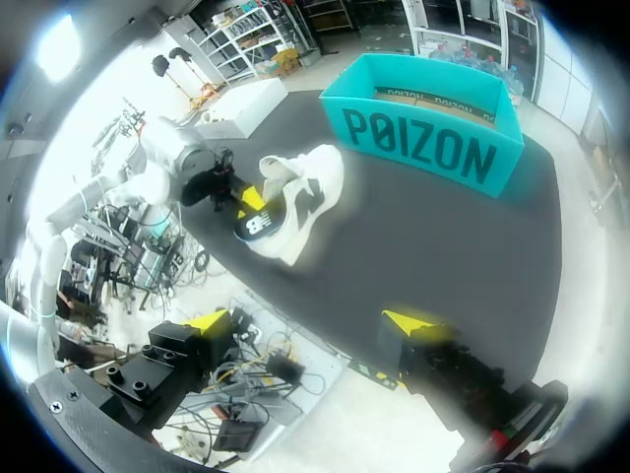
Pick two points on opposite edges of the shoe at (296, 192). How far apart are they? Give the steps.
True span ≈ 21.2 cm
Edge pixels: (281, 258), (305, 154)
Span in pixels = √((305 - 281)² + (258 - 154)²) = 107 px
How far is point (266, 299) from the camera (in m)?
0.411
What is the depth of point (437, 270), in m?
0.305
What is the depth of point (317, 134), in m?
0.547
